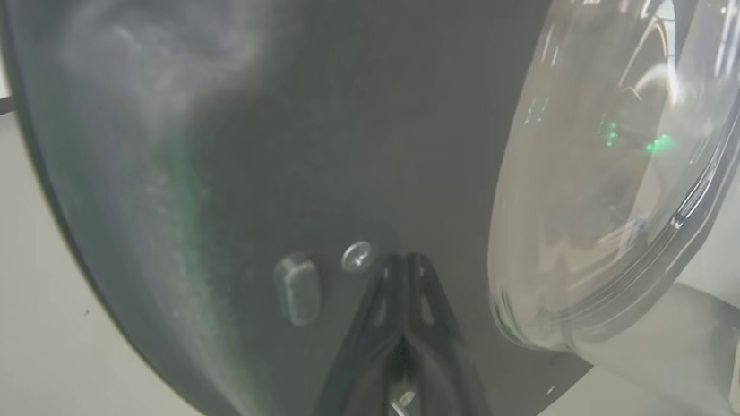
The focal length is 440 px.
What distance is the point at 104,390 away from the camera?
615 mm

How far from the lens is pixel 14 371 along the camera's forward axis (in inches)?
25.49

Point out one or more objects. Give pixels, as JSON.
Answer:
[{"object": "screw", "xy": [358, 255]}, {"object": "small oblong lug", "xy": [296, 289]}]

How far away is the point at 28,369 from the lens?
2.131ft

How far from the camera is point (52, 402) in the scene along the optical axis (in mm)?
608

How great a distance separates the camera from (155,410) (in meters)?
0.592

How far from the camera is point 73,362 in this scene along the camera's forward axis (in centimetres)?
64.9
